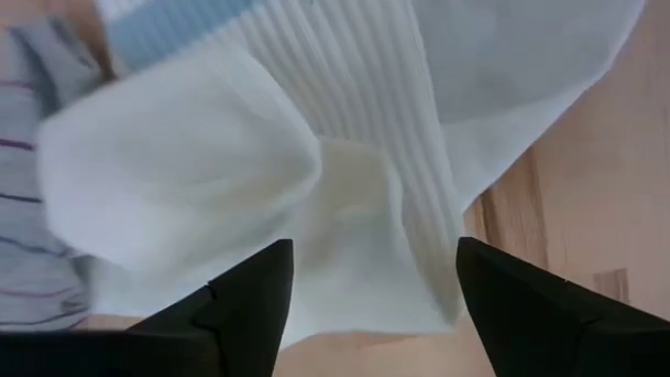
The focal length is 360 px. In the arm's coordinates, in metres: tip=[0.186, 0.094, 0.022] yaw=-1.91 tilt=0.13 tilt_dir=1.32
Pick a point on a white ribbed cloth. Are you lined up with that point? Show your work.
White ribbed cloth: at (363, 144)
Spot straight below the gripper: (388, 218)
Offset right in the image ≈ -0.010 m
Offset up in the image ≈ 0.027 m
Image right, in the arm's axes = (cos(yaw), sin(yaw)) = (cos(-1.91), sin(-1.91)) = (-0.333, -0.943)
Image up, in the arm's axes = (-sin(yaw), cos(yaw)) = (0.943, -0.333)
Move = offset right × image right + offset up × image up = -0.010 × (-0.333, -0.943) + 0.027 × (0.943, -0.333) = (0.029, 0.000) m
Target = tip + move = (0.186, 0.094) + (0.029, 0.000) = (0.215, 0.094) m
Length of the move = √(0.029² + 0.000²) = 0.029 m
Lined up (within 0.02 m)? 0.029 ≥ 0.02, so no
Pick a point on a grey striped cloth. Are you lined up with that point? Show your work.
Grey striped cloth: at (33, 243)
Spot straight below the gripper: (388, 218)
Offset right in the image ≈ -0.152 m
Offset up in the image ≈ -0.017 m
Image right, in the arm's axes = (cos(yaw), sin(yaw)) = (cos(-1.91), sin(-1.91)) = (-0.333, -0.943)
Image up, in the arm's axes = (-sin(yaw), cos(yaw)) = (0.943, -0.333)
Move = offset right × image right + offset up × image up = -0.152 × (-0.333, -0.943) + (-0.017) × (0.943, -0.333) = (0.035, 0.149) m
Target = tip + move = (0.186, 0.094) + (0.035, 0.149) = (0.221, 0.243) m
Length of the move = √(0.035² + 0.149²) = 0.153 m
Lined up (within 0.02 m)? 0.153 ≥ 0.02, so no
